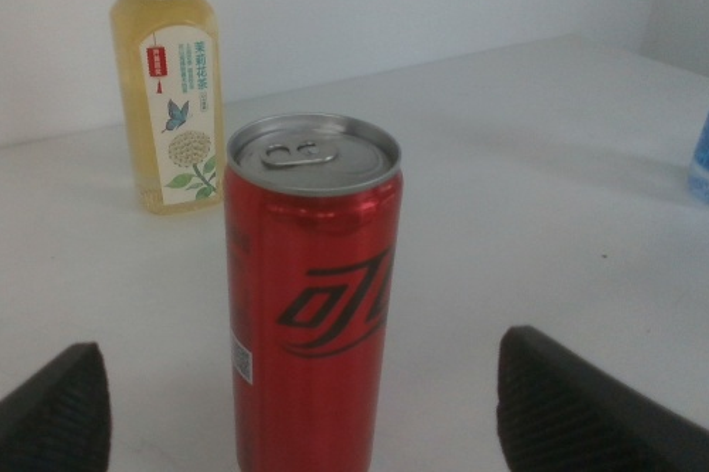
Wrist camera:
Depth-wise, along the approach, the can @ <312, 315> lies in front of the fingers by 73 mm.
The lateral move that lines the hand up with the can @ <312, 315> is 4 mm to the right.
